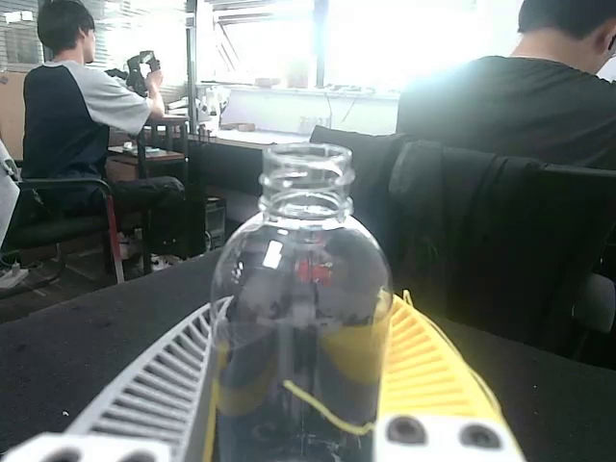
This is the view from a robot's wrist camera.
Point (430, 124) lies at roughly 27 in from the camera.
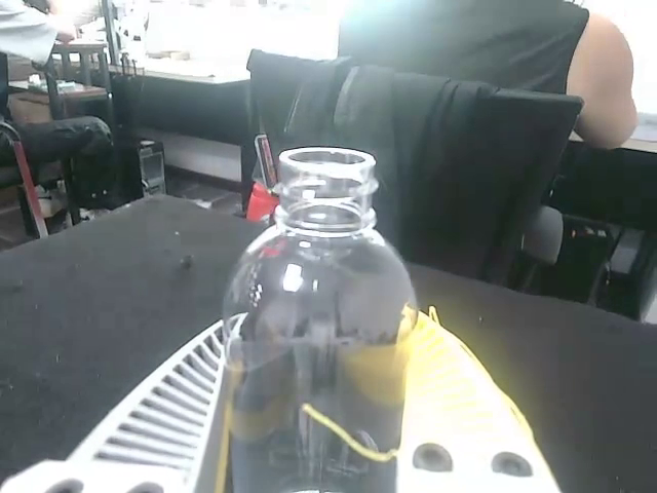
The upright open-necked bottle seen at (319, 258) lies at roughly 4 in from the camera.
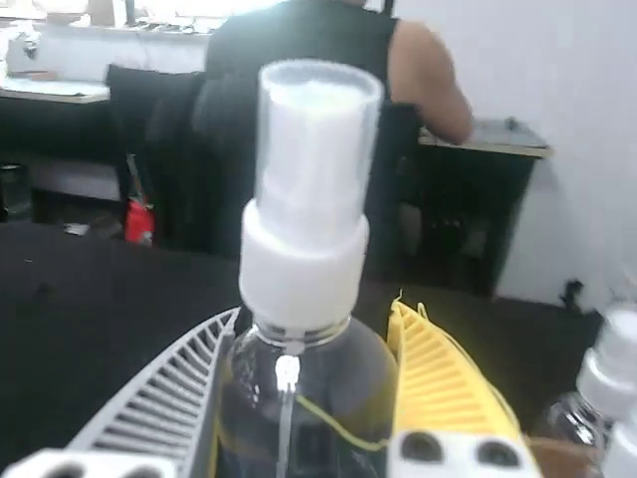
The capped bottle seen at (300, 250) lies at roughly 3 in from the camera.
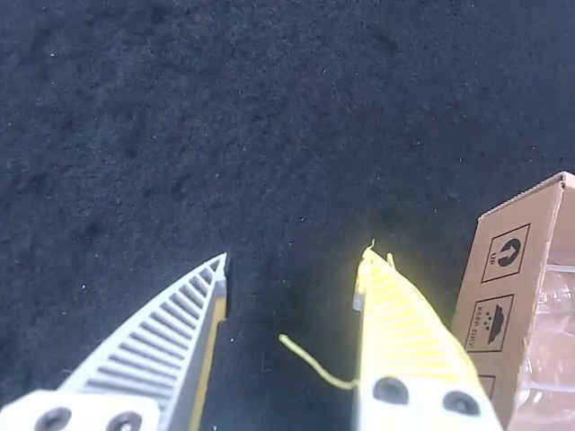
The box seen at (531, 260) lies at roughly 6 in from the camera.
